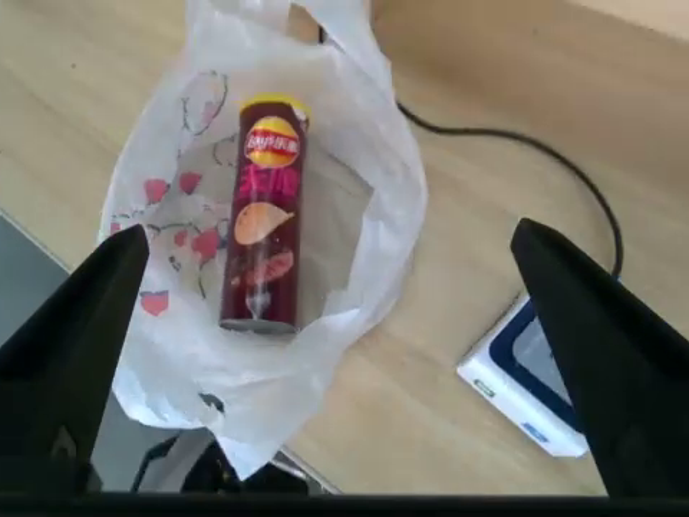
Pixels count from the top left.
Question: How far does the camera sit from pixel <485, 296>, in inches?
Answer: 16in

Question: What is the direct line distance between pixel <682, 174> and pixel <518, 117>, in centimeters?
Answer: 15cm

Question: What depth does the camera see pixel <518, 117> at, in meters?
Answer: 0.45m

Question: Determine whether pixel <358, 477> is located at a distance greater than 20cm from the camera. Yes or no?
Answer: yes

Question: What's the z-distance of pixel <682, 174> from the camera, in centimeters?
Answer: 44cm

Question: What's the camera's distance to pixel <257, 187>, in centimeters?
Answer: 37cm

